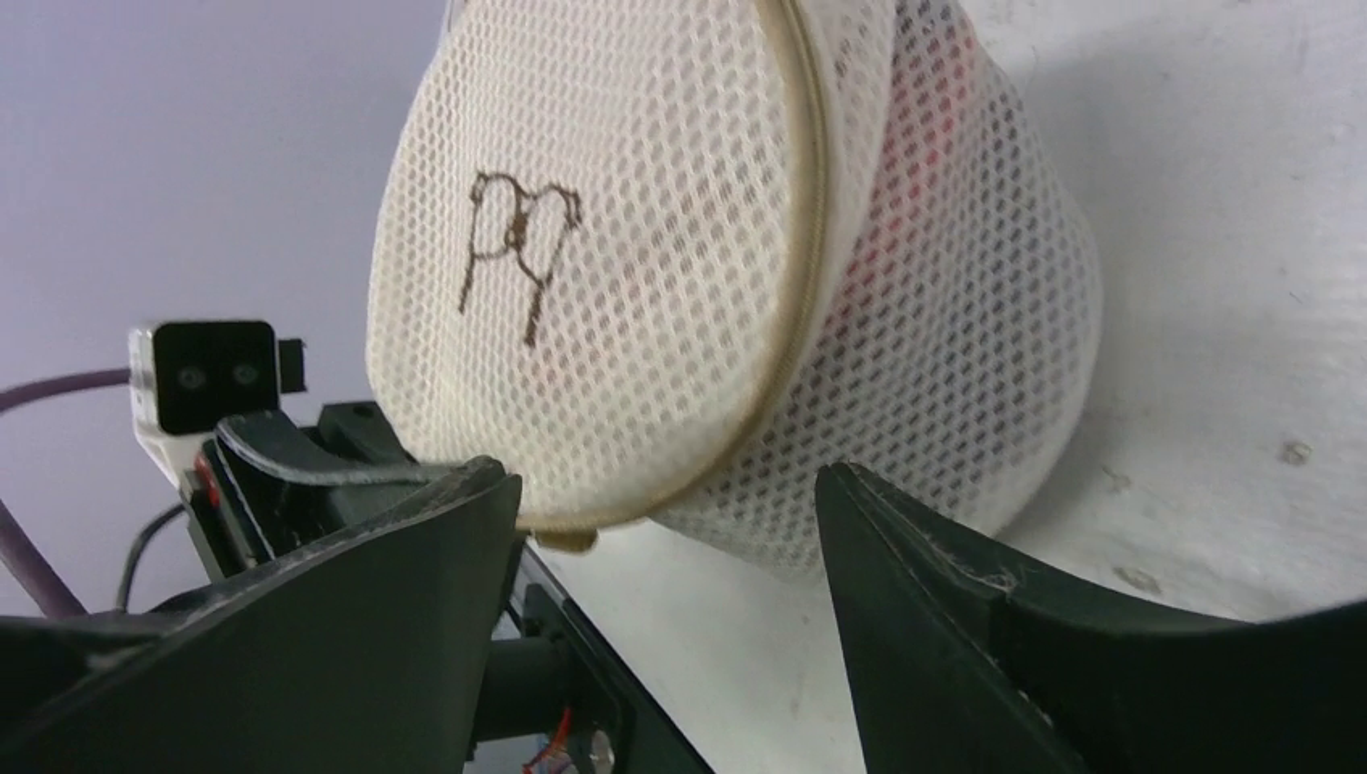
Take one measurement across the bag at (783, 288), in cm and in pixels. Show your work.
Real size ~ 19.6 cm
Endpoints: (371, 288), (1100, 288)
Size in the image = 1100 - 371 = 729 px
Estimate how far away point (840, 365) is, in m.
0.144
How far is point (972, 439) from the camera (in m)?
0.153
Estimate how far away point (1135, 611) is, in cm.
6.7
